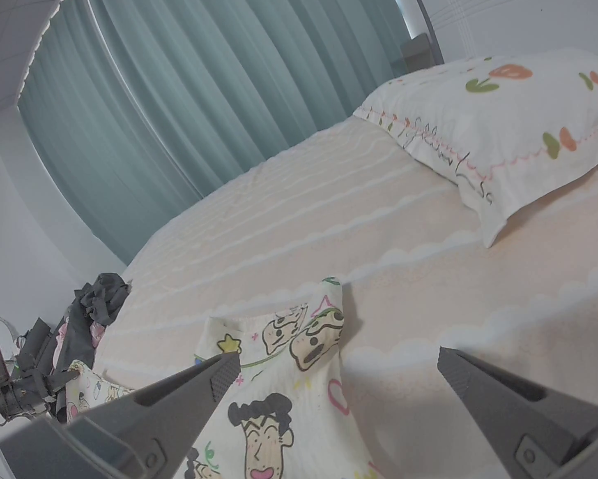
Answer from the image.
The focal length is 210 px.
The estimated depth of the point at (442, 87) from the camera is 0.195 m.
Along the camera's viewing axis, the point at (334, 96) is 1.086 m out.
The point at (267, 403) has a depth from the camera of 0.112 m.
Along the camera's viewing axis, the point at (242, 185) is 0.826 m out.
